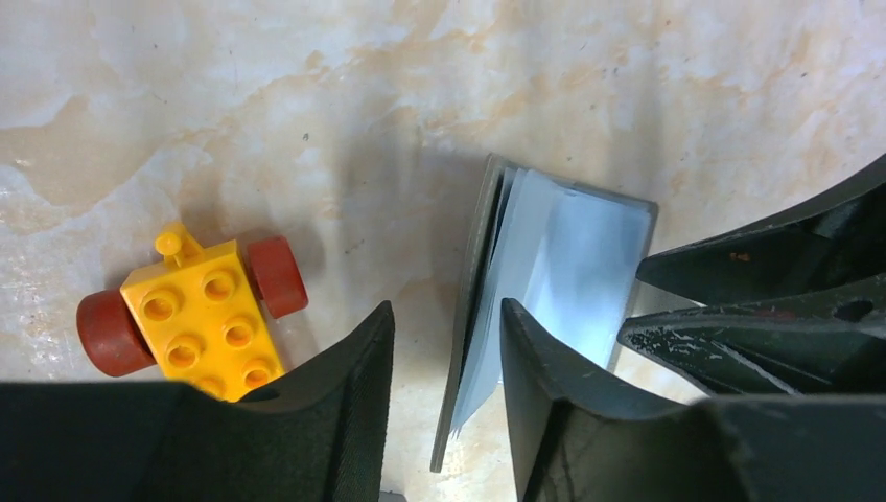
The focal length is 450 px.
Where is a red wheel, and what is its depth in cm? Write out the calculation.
Position in the image: (118, 352)
Endpoints: (89, 295), (128, 372)
Size in pixels = sqrt((128 - 89)^2 + (372 - 295)^2) = 86 px
True size: about 2.5 cm
Distance from the camera = focal length * true size / size in pixels = 450 * 2.5 / 86 = 13.1 cm
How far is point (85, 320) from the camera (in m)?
0.127
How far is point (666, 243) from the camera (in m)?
0.251
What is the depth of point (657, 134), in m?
0.229
